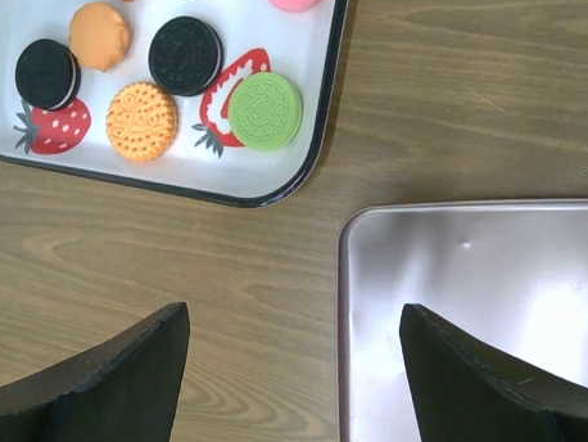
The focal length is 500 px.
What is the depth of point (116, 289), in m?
0.344
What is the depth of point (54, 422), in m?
0.064
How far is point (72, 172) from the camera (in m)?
0.327
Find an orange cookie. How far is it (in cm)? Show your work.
Pixel: (141, 120)
Endpoints: (141, 82), (141, 161)
Size in pixels = 161 - 82 = 79 px
Real size: about 4.9 cm
Depth = focal length * real size / size in pixels = 500 * 4.9 / 79 = 31.0 cm
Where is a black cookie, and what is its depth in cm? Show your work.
Pixel: (188, 49)
Endpoints: (186, 17), (186, 95)
Size in pixels = 95 - 17 = 78 px
Real size: about 4.6 cm
Depth = focal length * real size / size in pixels = 500 * 4.6 / 78 = 29.5 cm
